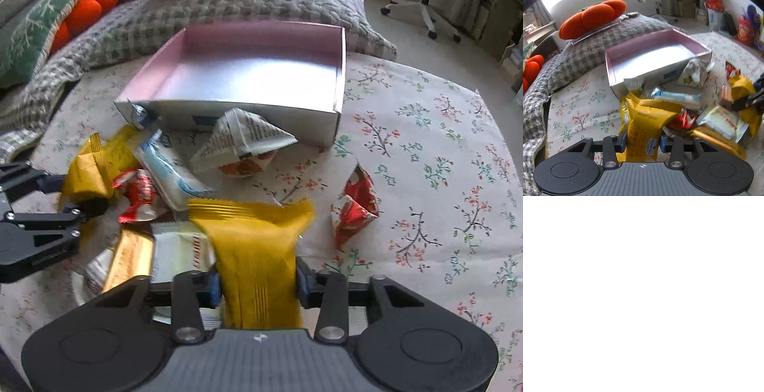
Say the depth of the spot at pixel column 665, row 126. Measure in inches. Reply in plain English. Answer: Judging by eye, the spot at pixel column 665, row 126 is 7.3 inches from the camera.
Looking at this photo, what's the depth of the spot at pixel column 587, row 15? Measure in inches. Reply in plain English. Answer: Along the camera's viewing axis, the spot at pixel column 587, row 15 is 11.4 inches out.
What depth would a depth sensor at the camera report for the grey checked blanket @ column 580, row 57? Measure in inches. Reply in plain English. Answer: The camera sees the grey checked blanket @ column 580, row 57 at a depth of 12.2 inches.
